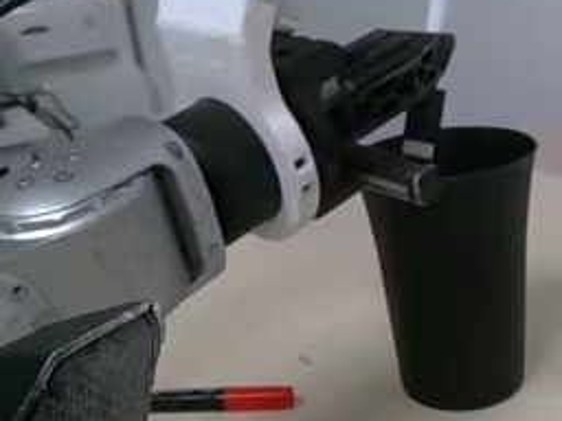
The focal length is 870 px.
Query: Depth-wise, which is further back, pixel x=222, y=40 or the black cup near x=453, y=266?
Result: the black cup near x=453, y=266
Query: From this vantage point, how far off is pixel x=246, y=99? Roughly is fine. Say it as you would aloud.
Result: twenty-eight centimetres
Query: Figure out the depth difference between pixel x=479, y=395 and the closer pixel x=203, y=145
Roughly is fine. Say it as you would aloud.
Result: ten centimetres
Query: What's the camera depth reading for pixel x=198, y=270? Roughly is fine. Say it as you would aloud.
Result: twenty-seven centimetres
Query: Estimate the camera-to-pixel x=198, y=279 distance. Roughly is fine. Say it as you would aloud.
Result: twenty-seven centimetres
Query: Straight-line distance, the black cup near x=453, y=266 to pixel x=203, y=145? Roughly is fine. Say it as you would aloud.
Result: thirteen centimetres
